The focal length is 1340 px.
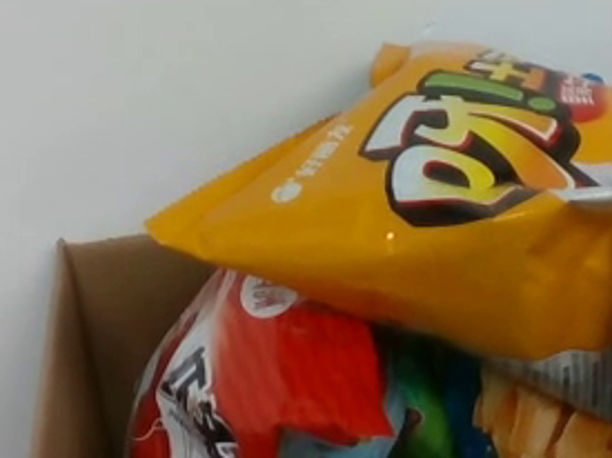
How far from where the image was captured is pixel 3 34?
0.542 m

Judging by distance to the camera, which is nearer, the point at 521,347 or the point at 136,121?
the point at 521,347

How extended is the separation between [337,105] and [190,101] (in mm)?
65

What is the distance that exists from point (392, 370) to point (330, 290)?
0.086m

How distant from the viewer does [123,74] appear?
22.01 inches

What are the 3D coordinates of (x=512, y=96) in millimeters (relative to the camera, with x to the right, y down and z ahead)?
(75, -48, 482)

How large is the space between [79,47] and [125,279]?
0.106 meters

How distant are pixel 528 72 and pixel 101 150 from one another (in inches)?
7.33

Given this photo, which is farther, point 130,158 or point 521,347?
point 130,158

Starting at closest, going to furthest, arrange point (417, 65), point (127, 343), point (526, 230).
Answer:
point (526, 230) < point (417, 65) < point (127, 343)

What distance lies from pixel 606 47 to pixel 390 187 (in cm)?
21.0

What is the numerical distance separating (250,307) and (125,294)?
0.463 ft

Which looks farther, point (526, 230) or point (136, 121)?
point (136, 121)

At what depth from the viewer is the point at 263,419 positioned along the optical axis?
1.445ft

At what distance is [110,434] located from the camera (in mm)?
615

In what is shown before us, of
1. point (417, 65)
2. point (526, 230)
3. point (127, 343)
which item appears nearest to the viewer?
point (526, 230)

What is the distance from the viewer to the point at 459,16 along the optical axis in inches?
22.73

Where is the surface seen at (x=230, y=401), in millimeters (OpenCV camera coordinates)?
(-25, 58, 455)

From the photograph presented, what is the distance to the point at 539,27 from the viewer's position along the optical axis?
0.588 m

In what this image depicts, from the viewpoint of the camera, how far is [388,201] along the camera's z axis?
16.91 inches

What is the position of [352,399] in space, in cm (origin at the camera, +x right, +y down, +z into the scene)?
(1.5, 5.5, 43.9)

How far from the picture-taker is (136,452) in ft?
1.694

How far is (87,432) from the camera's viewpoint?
22.02 inches
